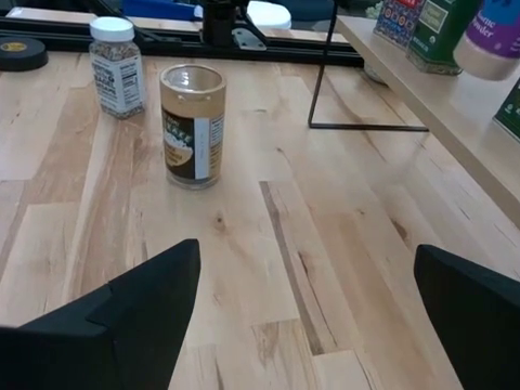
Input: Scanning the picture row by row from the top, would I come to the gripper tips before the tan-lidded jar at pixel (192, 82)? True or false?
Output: False.
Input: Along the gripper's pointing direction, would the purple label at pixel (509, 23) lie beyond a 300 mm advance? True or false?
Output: false
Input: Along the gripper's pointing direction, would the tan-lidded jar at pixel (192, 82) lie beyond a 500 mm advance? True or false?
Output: false
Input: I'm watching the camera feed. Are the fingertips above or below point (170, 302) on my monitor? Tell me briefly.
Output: The fingertips appear above point (170, 302) in the image.
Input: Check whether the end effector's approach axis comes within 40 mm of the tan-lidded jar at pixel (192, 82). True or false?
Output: false
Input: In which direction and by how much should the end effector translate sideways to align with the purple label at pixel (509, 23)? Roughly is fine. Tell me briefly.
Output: 145 mm right, more or less.
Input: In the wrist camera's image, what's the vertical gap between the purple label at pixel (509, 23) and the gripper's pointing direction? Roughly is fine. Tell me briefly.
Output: Looks like 83 mm up.
